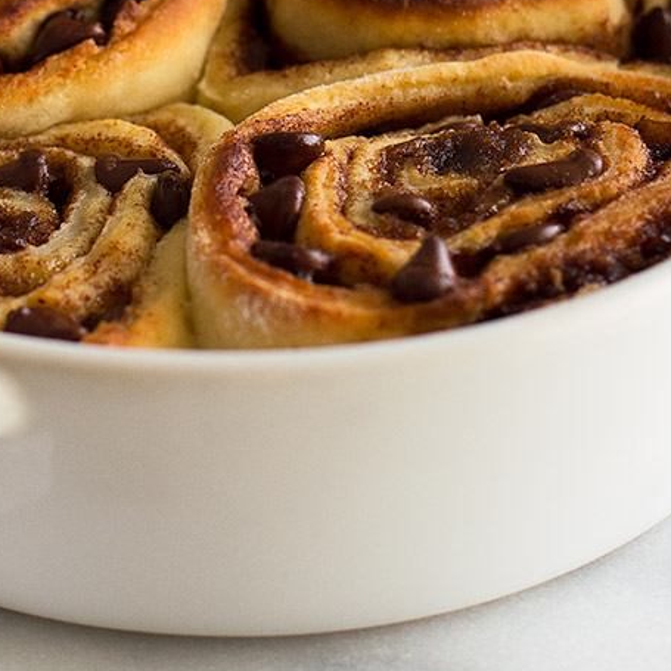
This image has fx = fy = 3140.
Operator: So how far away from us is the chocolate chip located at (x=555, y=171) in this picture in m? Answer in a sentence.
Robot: From the lens, the chocolate chip located at (x=555, y=171) is about 0.472 meters away.
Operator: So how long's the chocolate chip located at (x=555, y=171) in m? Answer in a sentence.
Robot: The estimate for the length of the chocolate chip located at (x=555, y=171) is 0.015 meters.
